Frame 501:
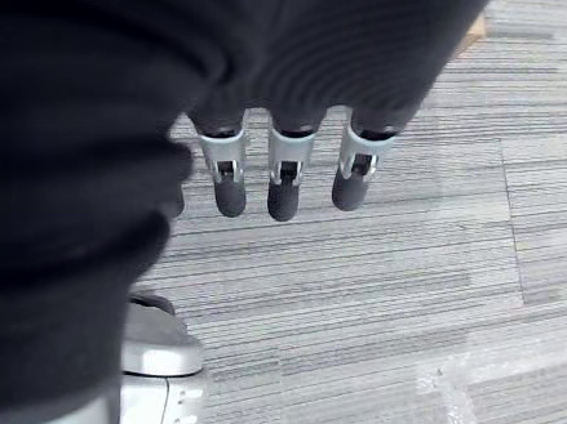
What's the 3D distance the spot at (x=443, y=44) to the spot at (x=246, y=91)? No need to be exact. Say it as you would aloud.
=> thirty-nine millimetres
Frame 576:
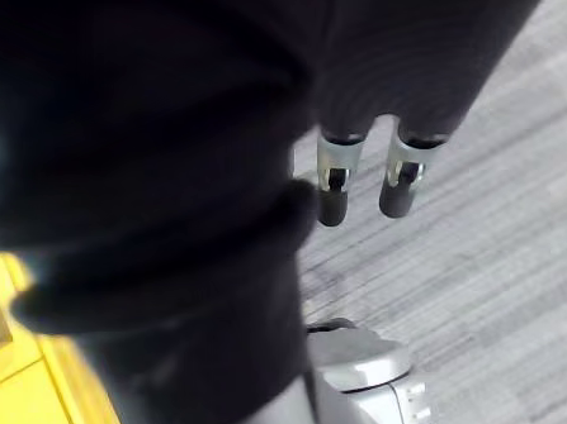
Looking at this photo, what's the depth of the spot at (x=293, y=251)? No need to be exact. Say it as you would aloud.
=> seventy-one millimetres
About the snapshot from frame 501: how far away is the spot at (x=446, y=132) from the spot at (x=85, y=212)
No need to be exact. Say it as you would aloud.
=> seven hundred sixty-nine millimetres
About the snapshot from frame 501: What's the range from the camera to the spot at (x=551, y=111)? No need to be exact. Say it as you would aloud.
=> eight hundred twenty-eight millimetres
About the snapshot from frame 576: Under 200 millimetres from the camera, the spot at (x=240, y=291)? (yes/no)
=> yes
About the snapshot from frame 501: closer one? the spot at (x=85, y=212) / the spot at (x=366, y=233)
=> the spot at (x=85, y=212)
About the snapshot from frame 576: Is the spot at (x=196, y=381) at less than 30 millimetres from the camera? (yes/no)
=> no
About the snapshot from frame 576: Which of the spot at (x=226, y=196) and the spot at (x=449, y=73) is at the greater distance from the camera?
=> the spot at (x=449, y=73)
